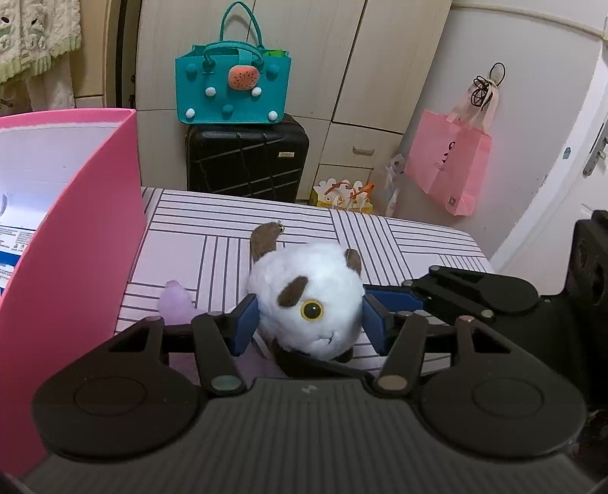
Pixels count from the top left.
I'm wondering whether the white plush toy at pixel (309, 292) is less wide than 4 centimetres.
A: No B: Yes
A
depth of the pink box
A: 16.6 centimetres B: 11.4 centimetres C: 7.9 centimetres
A
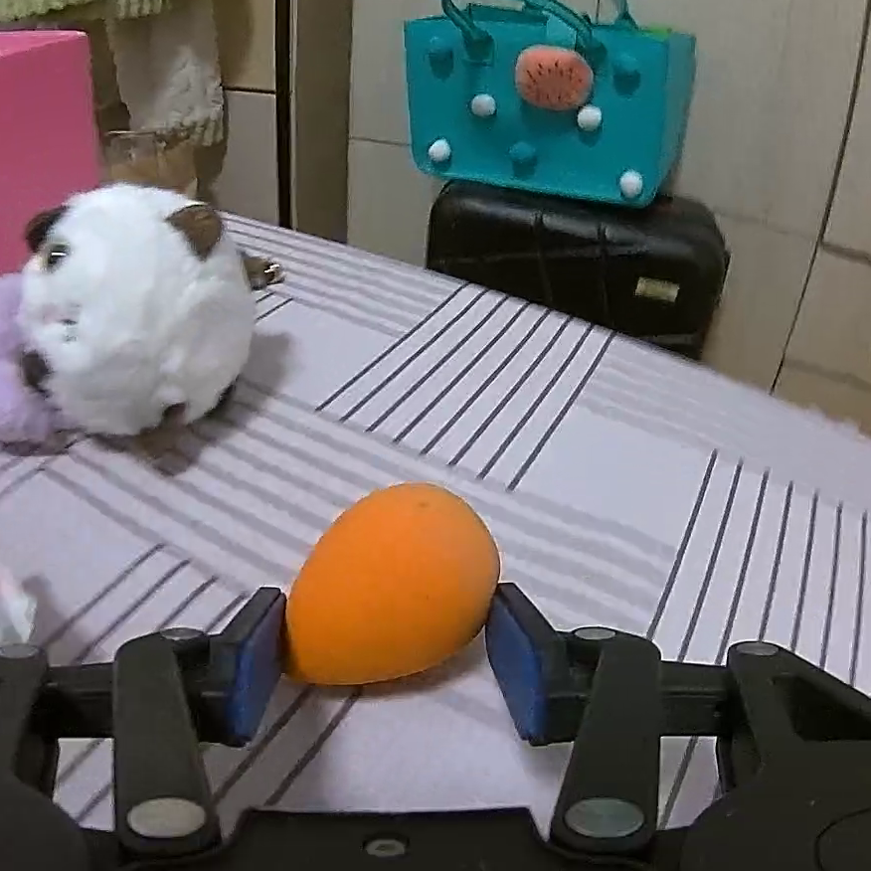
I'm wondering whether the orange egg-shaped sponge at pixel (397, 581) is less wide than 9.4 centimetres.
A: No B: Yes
B
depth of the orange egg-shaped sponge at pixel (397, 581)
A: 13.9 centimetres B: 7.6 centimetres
A
